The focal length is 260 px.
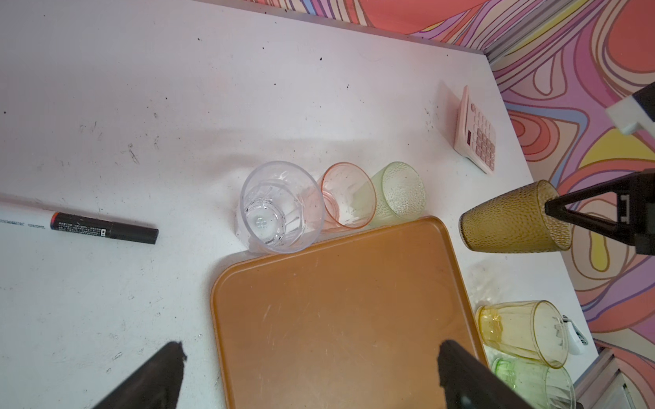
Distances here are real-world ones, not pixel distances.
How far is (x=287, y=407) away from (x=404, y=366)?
6.62 inches

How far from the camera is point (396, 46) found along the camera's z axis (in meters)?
0.54

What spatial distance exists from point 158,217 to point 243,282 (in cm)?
11.0

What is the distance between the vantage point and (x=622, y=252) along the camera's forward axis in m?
0.60

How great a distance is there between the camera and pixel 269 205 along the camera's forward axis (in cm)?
32.9

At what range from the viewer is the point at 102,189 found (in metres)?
0.25

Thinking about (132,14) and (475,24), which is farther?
(475,24)

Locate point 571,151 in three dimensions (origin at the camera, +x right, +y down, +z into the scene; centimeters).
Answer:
(56.2, -11.4, 65.2)

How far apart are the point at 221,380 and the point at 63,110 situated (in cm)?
30.1

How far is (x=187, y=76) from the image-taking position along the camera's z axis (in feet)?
1.05

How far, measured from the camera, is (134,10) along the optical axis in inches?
12.15

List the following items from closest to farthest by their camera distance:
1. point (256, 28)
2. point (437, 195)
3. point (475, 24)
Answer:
point (256, 28) → point (437, 195) → point (475, 24)

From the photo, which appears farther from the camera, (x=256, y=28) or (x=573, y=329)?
(x=573, y=329)

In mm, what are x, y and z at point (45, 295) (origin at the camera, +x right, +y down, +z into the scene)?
(-245, 74, 212)

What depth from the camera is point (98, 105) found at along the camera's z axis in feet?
0.87

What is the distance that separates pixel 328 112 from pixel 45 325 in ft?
1.28

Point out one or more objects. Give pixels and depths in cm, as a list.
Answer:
- marker (53, 220): 21.5 cm

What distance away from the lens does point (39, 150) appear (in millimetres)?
233
